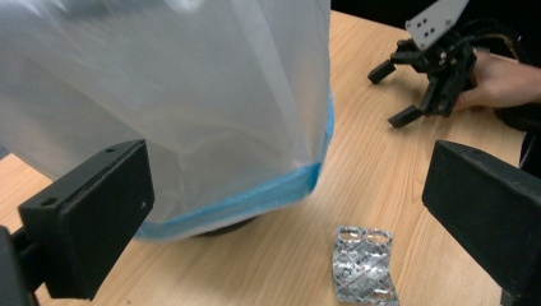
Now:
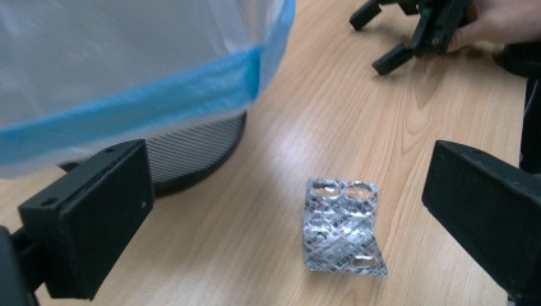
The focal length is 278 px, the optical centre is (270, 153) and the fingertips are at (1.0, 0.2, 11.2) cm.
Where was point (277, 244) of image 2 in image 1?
[312, 275]
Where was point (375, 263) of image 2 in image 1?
[390, 296]
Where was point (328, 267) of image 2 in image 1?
[354, 298]
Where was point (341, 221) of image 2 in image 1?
[362, 260]
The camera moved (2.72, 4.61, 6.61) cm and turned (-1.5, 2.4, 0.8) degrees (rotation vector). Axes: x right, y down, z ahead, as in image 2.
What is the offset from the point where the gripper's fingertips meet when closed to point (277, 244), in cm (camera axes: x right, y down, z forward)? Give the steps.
Same point in image 1: (312, 275)
Lens distortion: small
With the camera's turn undone = (312, 275) rotated by (1.5, -2.4, -0.8) degrees = (301, 265)
Parallax in x = 301 − 277 = 24 px
Pixels from centre = 301 − 270 = 31 px
Depth = (focal length × move right − pixels from centre × move ahead) ÷ parallax = (278 × 2.72 − 31 × 6.61) ÷ 24 = (756.16 − 204.91) ÷ 24 = 551.25 ÷ 24 = 23.0 cm
Right of the camera = (x − centre x) × depth ÷ focal length = (277 − 270) × 23.0 ÷ 278 = 0.6 cm
Down from the camera = (y − centre y) × depth ÷ focal length = (244 − 153) × 23.0 ÷ 278 = 7.5 cm
From the fingertips = (right, down, depth) − fingertips = (0.6, 7.5, 23.0) − (1.0, 0.2, 11.2) = (-0.4, 7.3, 11.8) cm
Would closing now pinch that exact spot? no
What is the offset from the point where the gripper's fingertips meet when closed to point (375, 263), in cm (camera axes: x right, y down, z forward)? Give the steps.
Same point in image 1: (390, 296)
Lens distortion: small, but the point shifts too little to triangulate reliably
Estimated depth ≈ 19.4 cm
Right of the camera = (x − centre x) × depth ÷ focal length = (375 − 270) × 19.4 ÷ 278 = 7.3 cm
Down from the camera = (y − centre y) × depth ÷ focal length = (263 − 153) × 19.4 ÷ 278 = 7.7 cm
From the fingertips = (right, down, depth) − fingertips = (7.3, 7.7, 19.4) − (1.0, 0.2, 11.2) = (6.3, 7.5, 8.2) cm
Would closing now pinch that exact spot? no
